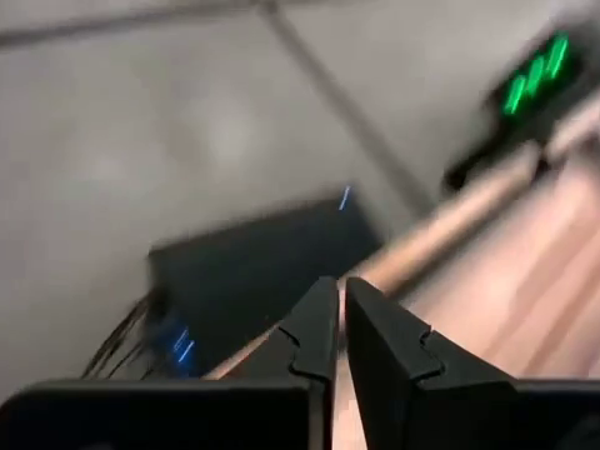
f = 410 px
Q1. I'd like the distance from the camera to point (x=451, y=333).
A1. approx. 37.3cm

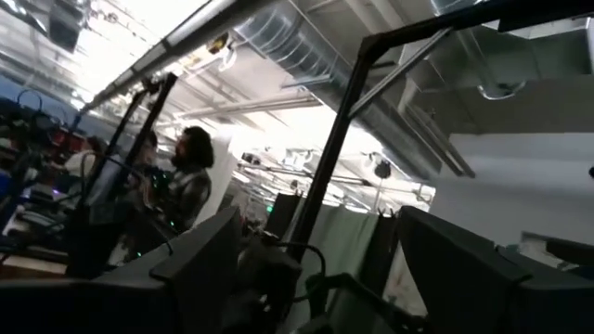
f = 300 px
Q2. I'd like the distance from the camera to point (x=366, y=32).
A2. approx. 283.8cm

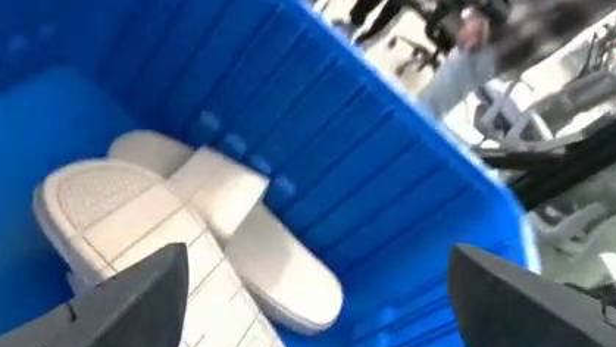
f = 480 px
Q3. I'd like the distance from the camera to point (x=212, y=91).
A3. approx. 44.3cm

